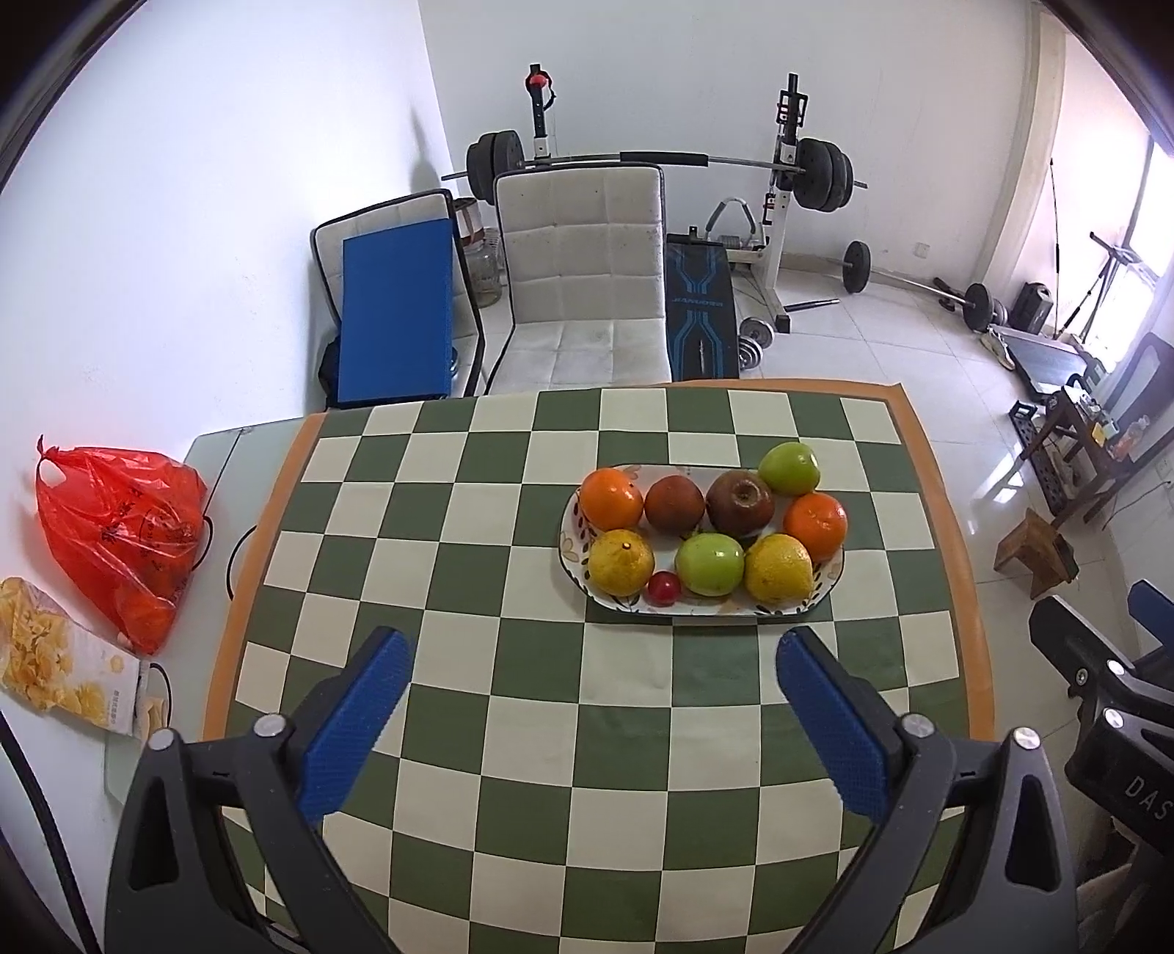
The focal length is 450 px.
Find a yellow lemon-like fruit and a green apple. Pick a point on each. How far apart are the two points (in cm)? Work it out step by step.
Yellow lemon-like fruit: at (621, 561), depth ≈ 36.2 cm
Green apple: at (711, 561), depth ≈ 36.3 cm
Offset across the image ≈ 7.5 cm
Depth offset = 36.3 - 36.2 = 0.1 cm
Straight-line distance = sqrt(offset across the image^2 + depth offset^2) = sqrt(7.5^2 + 0.1^2) = 7.5 cm
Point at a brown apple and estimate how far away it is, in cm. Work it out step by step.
Location: (739, 501)
Edges: (718, 478), (759, 530)
Size in pixels = sqrt((759 - 718)^2 + (530 - 478)^2) = 66 px
Physical size ≈ 6.0 cm
Distance = focal length * physical size / size in pixels = 450 * 6.0 / 66 = 40.9 cm
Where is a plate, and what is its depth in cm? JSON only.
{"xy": [577, 534], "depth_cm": 42.5}
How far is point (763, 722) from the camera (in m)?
0.334
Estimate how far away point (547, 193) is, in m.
0.861
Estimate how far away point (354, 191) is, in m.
1.001
